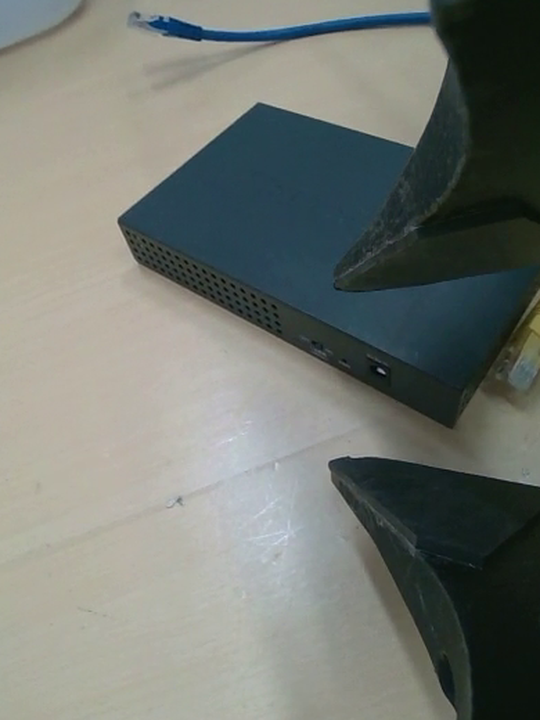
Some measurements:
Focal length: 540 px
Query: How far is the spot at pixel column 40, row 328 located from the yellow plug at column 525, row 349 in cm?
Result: 19.4 cm
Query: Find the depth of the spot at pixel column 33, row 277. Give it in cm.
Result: 25.6 cm
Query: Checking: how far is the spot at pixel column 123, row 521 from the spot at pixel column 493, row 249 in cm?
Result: 14.2 cm
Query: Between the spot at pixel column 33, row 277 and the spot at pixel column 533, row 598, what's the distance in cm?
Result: 24.7 cm
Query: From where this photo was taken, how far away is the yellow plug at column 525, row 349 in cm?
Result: 18.1 cm
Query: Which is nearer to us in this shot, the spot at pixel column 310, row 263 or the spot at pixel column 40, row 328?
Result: the spot at pixel column 310, row 263
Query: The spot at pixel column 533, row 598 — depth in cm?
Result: 6.7 cm
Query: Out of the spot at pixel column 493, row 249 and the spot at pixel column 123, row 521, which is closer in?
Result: the spot at pixel column 493, row 249
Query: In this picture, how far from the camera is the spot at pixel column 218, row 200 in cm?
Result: 22.9 cm
